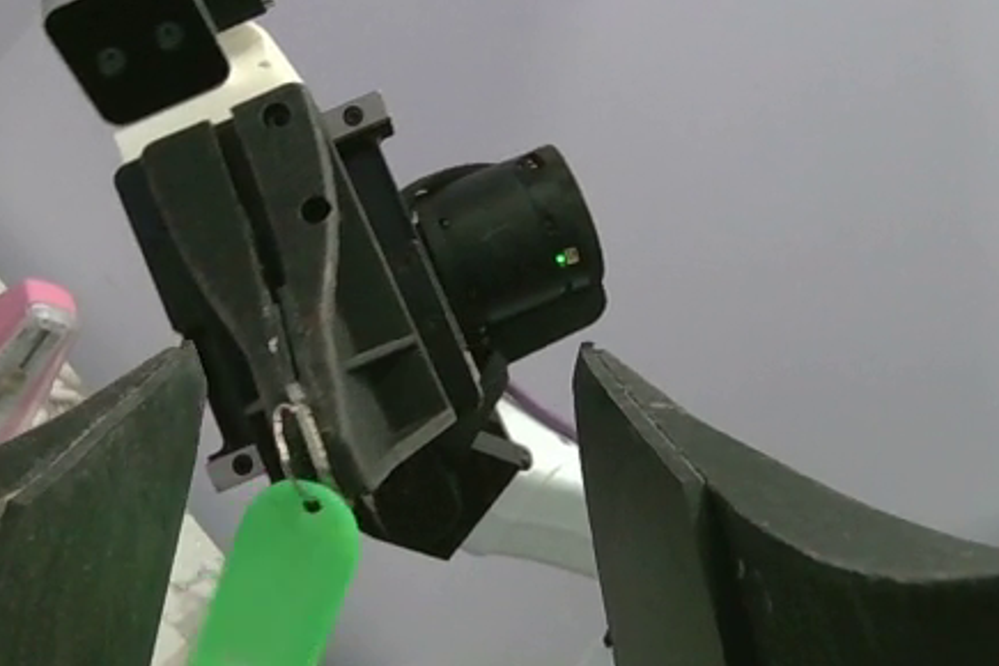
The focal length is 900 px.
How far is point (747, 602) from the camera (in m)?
0.071
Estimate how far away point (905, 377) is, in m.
0.749
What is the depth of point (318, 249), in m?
0.214
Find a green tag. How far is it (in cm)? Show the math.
Pixel: (288, 575)
Edges: (217, 586), (331, 630)
Span in the image = sqrt((331 - 217)**2 + (630 - 586)**2) = 122 px
Physical span ~ 2.0 cm
Distance = focal length * physical span / span in the image = 900 * 2.0 / 122 = 14.8 cm
